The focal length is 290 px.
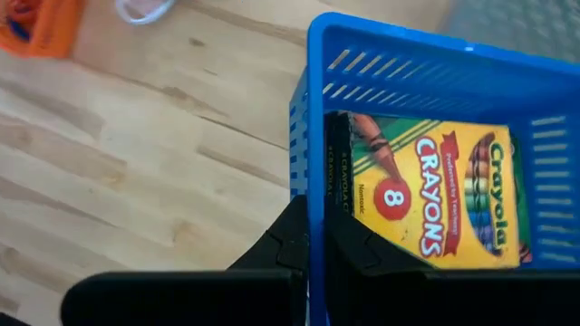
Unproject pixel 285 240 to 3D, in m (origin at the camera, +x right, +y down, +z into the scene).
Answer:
(-0.001, 0.019, 0.071)

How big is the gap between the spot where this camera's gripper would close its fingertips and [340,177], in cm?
4.2

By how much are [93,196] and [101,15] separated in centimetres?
23.3

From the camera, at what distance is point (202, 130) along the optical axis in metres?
0.368

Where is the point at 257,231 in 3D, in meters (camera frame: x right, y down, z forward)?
(-0.039, 0.087, 0.371)

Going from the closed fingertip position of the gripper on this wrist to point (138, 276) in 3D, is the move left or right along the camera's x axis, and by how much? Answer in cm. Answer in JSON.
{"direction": "left", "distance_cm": 2.9}

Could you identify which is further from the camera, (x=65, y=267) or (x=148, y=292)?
(x=65, y=267)

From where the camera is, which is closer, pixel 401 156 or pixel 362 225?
pixel 362 225

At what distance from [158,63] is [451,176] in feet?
1.148

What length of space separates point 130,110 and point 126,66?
0.056 meters

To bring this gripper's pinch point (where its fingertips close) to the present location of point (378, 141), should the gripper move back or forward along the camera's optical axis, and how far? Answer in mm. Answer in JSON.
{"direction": "forward", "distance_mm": 46}

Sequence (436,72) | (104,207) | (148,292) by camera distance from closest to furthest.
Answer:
(148,292)
(436,72)
(104,207)

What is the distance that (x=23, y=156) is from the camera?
1.299 ft

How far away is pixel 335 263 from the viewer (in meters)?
0.074

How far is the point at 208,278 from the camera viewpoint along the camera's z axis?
0.115ft

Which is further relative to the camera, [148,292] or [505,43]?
[505,43]

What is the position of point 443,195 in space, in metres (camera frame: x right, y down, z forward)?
(0.084, 0.018, 0.160)

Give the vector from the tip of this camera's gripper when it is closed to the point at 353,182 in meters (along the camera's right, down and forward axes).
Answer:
(0.022, -0.008, 0.039)

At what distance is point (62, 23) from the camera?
13.70 inches

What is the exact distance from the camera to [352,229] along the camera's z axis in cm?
7.7

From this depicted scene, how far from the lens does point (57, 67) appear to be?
0.381 metres

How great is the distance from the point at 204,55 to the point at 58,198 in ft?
0.910

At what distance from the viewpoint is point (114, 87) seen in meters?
0.375

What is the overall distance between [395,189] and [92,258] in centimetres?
42.0

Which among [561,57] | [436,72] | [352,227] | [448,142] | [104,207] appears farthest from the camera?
[104,207]

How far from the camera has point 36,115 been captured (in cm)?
38.9

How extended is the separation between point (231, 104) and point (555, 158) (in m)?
0.305
